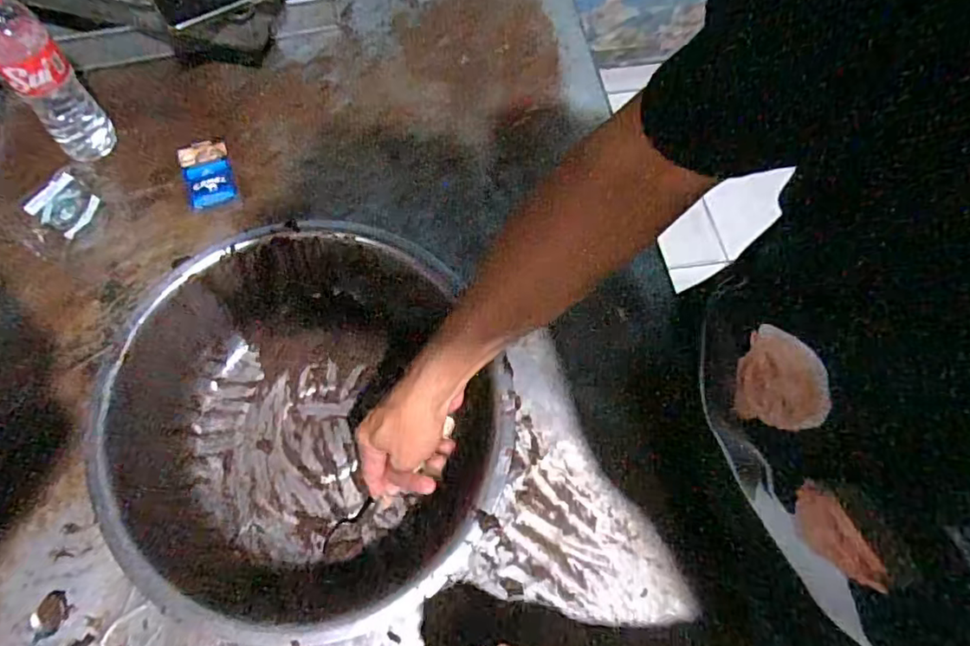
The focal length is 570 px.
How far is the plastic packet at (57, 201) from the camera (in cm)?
67.2
